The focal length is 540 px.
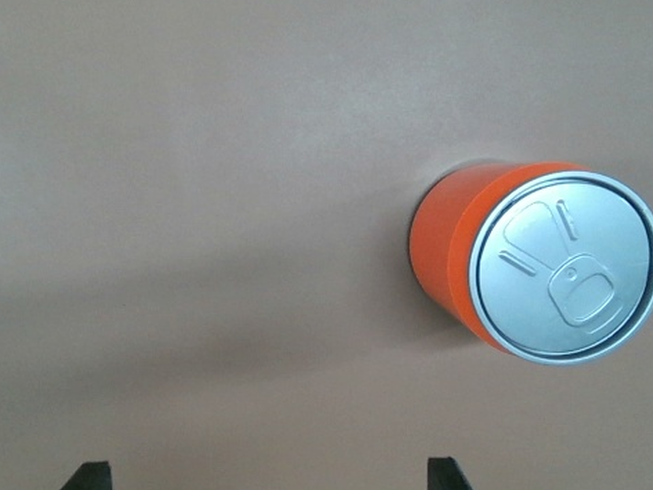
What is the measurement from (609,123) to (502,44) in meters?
0.15

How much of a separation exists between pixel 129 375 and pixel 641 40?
2.318 ft

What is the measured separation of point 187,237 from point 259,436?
263 millimetres

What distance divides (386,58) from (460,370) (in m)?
0.38

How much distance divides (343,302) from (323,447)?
0.19 m

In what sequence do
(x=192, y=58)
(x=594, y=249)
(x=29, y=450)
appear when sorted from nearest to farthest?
(x=594, y=249) → (x=192, y=58) → (x=29, y=450)

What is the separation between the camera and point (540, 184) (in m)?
0.44

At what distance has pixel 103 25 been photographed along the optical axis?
1.945ft

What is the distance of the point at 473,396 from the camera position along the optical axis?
25.96 inches

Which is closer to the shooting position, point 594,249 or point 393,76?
point 594,249

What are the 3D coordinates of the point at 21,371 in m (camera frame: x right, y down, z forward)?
(-0.377, 0.156, 0.637)

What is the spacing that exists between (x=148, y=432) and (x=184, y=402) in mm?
63

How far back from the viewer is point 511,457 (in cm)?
67.2

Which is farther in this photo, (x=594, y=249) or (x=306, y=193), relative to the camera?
(x=306, y=193)

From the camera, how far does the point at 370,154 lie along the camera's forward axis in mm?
619

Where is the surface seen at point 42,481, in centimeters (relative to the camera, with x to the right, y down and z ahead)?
(-36.6, 30.3, 65.5)

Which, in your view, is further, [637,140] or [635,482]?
[635,482]

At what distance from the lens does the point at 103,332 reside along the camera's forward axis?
634 mm

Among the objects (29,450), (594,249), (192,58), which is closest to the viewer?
(594,249)

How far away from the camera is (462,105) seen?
616 millimetres

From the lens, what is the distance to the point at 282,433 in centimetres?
65.6

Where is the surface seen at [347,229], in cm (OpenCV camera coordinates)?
(2.4, -1.8, 62.8)

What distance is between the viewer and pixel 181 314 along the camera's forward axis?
0.63 metres
